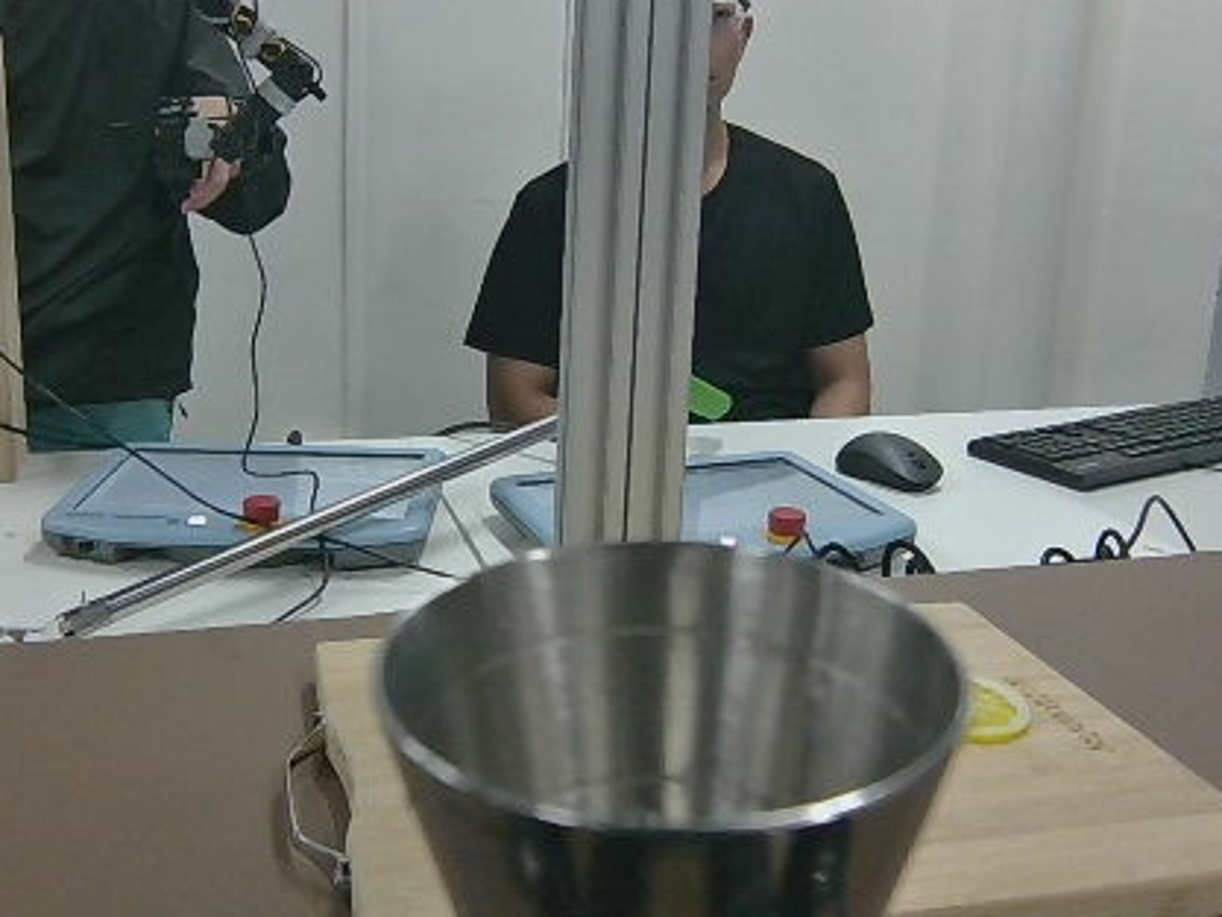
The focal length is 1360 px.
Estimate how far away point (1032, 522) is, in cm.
120.2
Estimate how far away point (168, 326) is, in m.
1.598
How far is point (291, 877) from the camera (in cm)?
47.4
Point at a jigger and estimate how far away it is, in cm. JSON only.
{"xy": [704, 912], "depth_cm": 18.4}
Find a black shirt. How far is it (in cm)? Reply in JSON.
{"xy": [778, 268], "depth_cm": 175.1}
